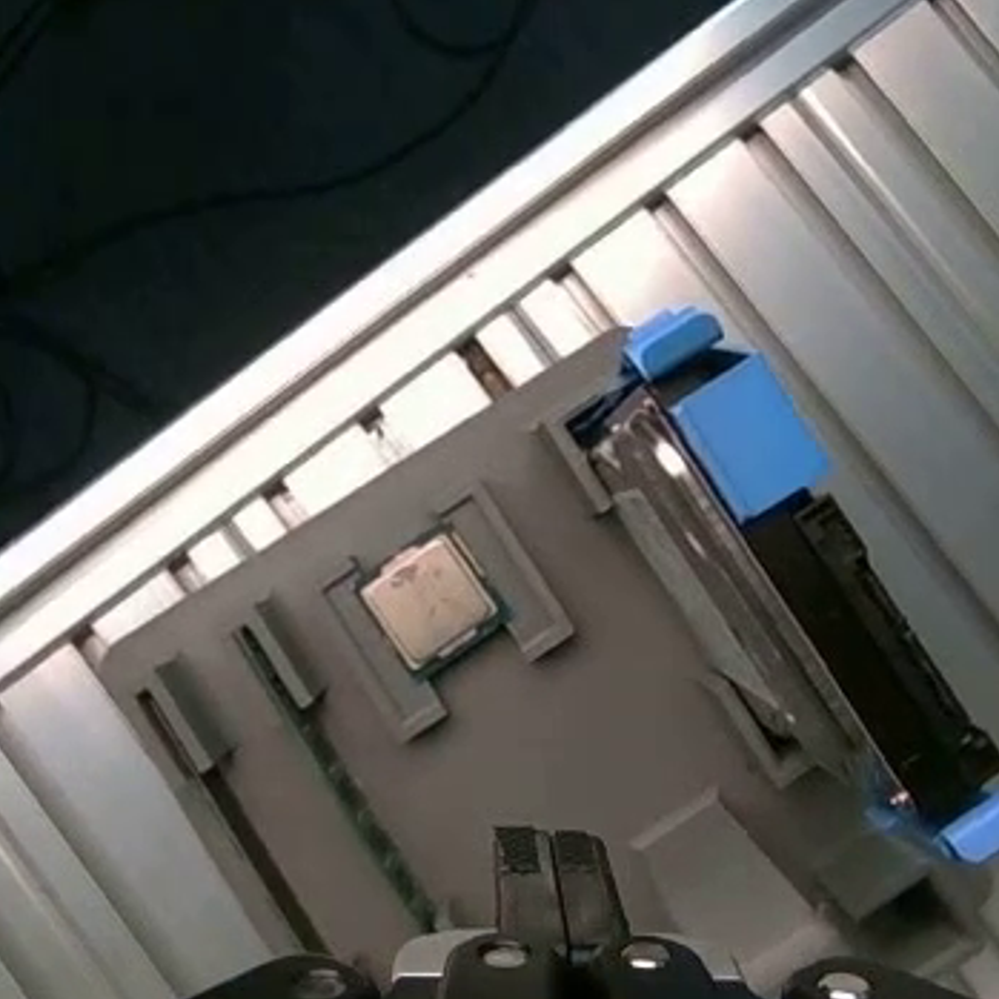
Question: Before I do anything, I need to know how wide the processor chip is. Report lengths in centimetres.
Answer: 3.4 cm

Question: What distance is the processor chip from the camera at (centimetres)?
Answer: 35.2 cm

